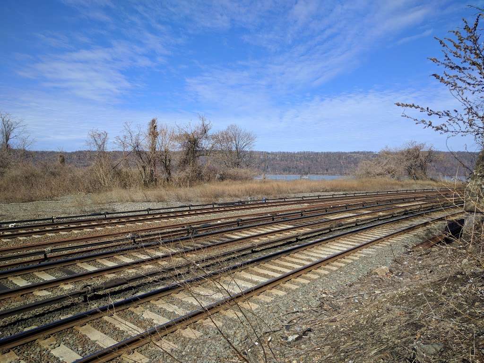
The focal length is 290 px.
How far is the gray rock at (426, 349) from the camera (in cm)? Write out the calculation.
Endpoints: (412, 347), (443, 348)
Physical size ≈ 29.1 cm
Size in pixels = √((443 - 412)² + (348 - 347)²) = 31 px
Distance = focal length · physical size / size in pixels = 290 · 29.1 / 31 = 272.2 cm
